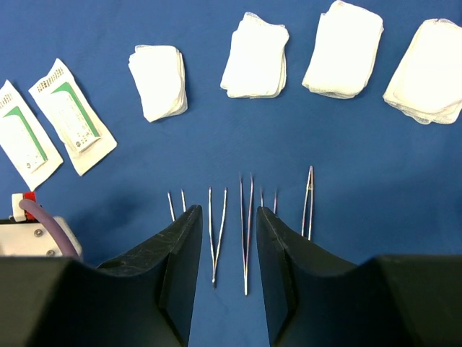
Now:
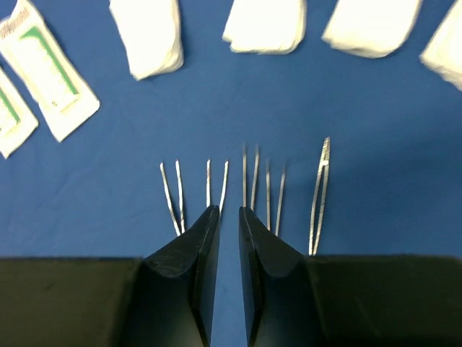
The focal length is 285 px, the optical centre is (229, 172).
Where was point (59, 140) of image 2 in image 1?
[80, 174]
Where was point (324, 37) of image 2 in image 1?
[304, 83]
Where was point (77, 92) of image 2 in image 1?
[98, 134]
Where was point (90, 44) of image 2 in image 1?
[111, 94]
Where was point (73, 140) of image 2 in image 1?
[93, 174]
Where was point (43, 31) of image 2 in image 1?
[73, 85]
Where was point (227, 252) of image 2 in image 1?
[228, 272]
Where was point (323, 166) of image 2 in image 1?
[309, 190]
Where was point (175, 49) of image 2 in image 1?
[181, 96]
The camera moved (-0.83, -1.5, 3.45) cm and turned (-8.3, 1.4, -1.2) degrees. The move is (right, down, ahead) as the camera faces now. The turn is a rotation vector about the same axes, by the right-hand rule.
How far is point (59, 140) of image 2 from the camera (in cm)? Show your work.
Match in image 1: (80, 174)
Lens distortion: small
Corrected for the turn = (80, 174) rotated by (8.3, -1.4, 1.2) degrees = (70, 129)
Disparity in x = 70 - 59 = 11 px
Pixels from centre = 70 - 229 = -159 px
Depth = (focal length · move right - pixels from centre · move ahead) / disparity = (285 · (-0.83) - (-159) · 3.45) / 11 = (-236.55 - (-548.55)) / 11 = 312 / 11 = 28.4 cm
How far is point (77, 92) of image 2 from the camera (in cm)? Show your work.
Match in image 1: (98, 134)
Lens distortion: small
Corrected for the turn = (98, 134) rotated by (8.3, -1.4, 1.2) degrees = (86, 87)
Disparity in x = 86 - 77 = 9 px, too small to triangulate
Estimated depth ≈ 26.9 cm
